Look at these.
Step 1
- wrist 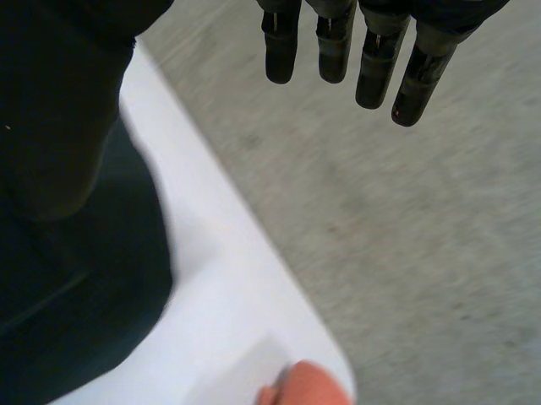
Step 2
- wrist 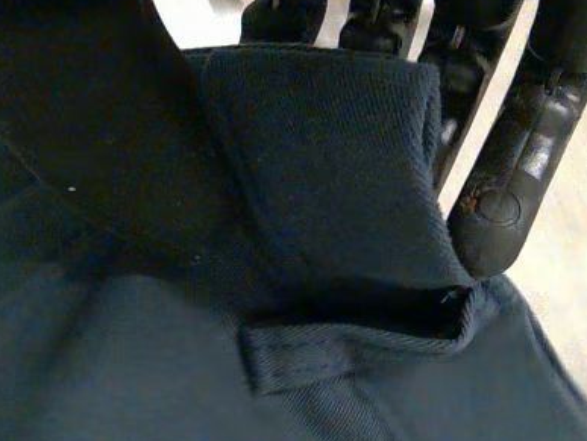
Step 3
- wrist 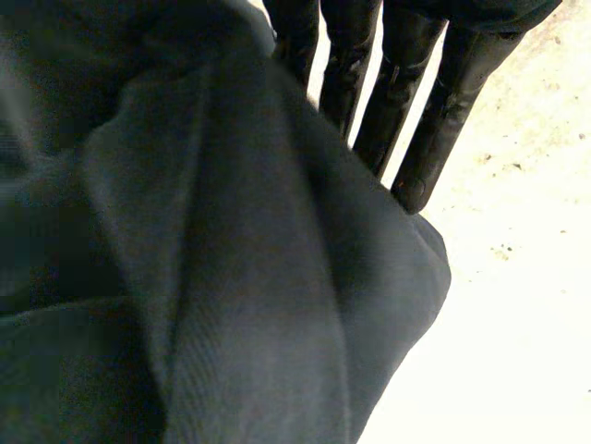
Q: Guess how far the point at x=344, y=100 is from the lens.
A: about 133 mm
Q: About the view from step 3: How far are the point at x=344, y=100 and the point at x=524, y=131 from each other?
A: about 490 mm
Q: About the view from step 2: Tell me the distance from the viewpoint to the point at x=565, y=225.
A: about 645 mm
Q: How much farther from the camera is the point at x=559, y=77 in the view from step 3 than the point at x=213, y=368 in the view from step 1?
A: 199 mm
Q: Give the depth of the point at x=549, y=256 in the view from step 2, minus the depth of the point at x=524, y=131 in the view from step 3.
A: 130 mm
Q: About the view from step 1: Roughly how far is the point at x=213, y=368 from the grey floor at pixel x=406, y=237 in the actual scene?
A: about 374 mm
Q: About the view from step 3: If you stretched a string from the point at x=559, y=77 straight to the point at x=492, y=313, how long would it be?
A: about 337 mm
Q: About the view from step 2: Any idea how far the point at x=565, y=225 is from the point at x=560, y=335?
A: about 127 mm
